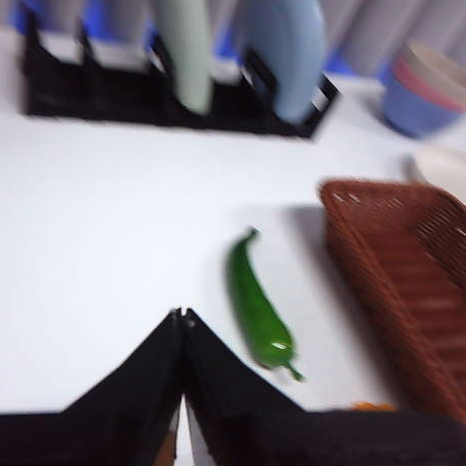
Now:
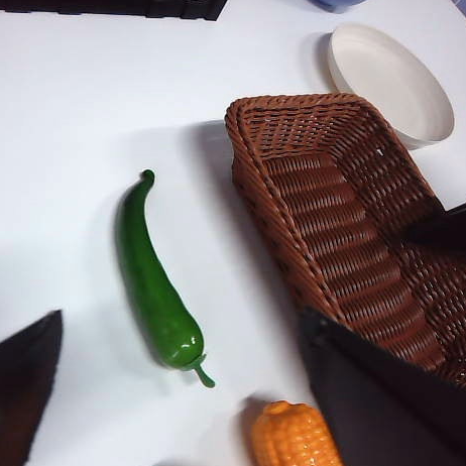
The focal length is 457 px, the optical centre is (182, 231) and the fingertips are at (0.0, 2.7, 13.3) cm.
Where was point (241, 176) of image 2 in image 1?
[332, 239]
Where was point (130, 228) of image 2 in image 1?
[237, 260]
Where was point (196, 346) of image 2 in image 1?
[288, 350]
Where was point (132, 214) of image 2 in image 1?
[238, 253]
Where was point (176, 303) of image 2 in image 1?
[272, 312]
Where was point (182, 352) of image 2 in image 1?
[277, 351]
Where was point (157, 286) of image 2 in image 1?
[258, 300]
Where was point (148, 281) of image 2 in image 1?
[251, 296]
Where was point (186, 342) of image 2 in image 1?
[280, 344]
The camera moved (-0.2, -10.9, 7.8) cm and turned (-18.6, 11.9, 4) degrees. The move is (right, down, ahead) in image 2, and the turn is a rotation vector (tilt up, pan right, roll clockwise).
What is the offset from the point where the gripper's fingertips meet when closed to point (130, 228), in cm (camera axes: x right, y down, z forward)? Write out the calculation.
Match in image 1: (237, 260)
Lens distortion: small
Corrected for the turn = (237, 260) rotated by (18.6, -11.9, -4) degrees = (138, 108)
Shift in y = 108 − 228 = -120 px
Pixels from centre = 108 − 231 = -123 px
Depth = (focal length × move down − pixels from centre × move ahead) / shift = (457 × (-10.9) − (-123) × 7.8) / (-120) = (-4981.3 − (-959.4)) / (-120) = -4021.9 / (-120) = 33.5 cm
Right of the camera = (x − centre x) × depth / focal length = (130 − 182) × 33.5 / 457 = -3.8 cm
Down from the camera = (y − centre y) × depth / focal length = (228 − 231) × 33.5 / 457 = -0.2 cm
From the fingertips = (right, down, depth) − fingertips = (-3.8, -0.2, 33.5) − (0.0, 2.7, 13.3) = (-3.8, -2.9, 20.2) cm
If I closed now, would that point be between the fingertips? no
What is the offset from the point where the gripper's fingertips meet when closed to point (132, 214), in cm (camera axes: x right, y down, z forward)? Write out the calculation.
Match in image 1: (238, 253)
Lens distortion: small
Corrected for the turn = (238, 253) rotated by (18.6, -11.9, -4) degrees = (138, 100)
Shift in y = 100 − 214 = -114 px
Pixels from centre = 100 − 231 = -131 px
Depth = (focal length × move down − pixels from centre × move ahead) / shift = (457 × (-10.9) − (-131) × 7.8) / (-114) = (-4981.3 − (-1021.8)) / (-114) = -3959.5 / (-114) = 34.7 cm
Right of the camera = (x − centre x) × depth / focal length = (132 − 182) × 34.7 / 457 = -3.8 cm
Down from the camera = (y − centre y) × depth / focal length = (214 − 231) × 34.7 / 457 = -1.3 cm
From the fingertips = (right, down, depth) − fingertips = (-3.8, -1.3, 34.7) − (0.0, 2.7, 13.3) = (-3.8, -4.0, 21.4) cm
If I closed now, would that point be between the fingertips? no
